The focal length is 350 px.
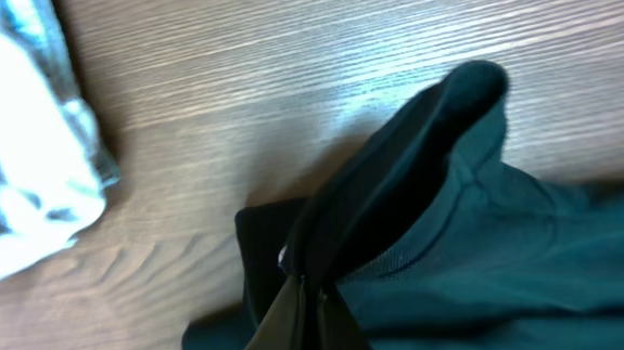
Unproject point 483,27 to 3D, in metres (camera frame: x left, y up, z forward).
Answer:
(-0.122, 0.105, 0.247)

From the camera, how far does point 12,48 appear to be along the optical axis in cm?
18.6

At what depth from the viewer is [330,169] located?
0.857 ft

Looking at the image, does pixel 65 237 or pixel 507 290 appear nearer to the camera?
pixel 65 237

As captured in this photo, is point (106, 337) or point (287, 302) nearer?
point (287, 302)

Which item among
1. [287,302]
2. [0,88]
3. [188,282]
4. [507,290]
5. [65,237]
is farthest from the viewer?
[188,282]

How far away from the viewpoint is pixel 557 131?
0.819 feet

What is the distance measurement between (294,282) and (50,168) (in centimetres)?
18.3

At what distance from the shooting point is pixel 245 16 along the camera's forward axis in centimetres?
25.7

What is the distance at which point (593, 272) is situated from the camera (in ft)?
0.798

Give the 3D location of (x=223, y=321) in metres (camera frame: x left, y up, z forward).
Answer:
(0.069, -0.113, 0.274)

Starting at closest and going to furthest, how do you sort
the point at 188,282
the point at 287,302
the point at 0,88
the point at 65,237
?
the point at 287,302, the point at 0,88, the point at 65,237, the point at 188,282

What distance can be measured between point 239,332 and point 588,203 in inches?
10.47

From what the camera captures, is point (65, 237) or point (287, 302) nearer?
point (287, 302)

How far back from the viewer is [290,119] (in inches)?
10.26

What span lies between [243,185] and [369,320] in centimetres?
13.7

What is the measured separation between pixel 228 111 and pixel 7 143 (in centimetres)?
13.0

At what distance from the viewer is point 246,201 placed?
0.876 ft

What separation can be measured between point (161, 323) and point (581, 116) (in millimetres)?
351

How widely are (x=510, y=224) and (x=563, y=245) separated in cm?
3.8

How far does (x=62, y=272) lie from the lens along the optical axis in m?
0.281

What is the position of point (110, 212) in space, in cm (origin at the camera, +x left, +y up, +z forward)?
(15.8, -3.0, 27.4)

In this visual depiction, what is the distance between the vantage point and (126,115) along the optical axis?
0.880ft
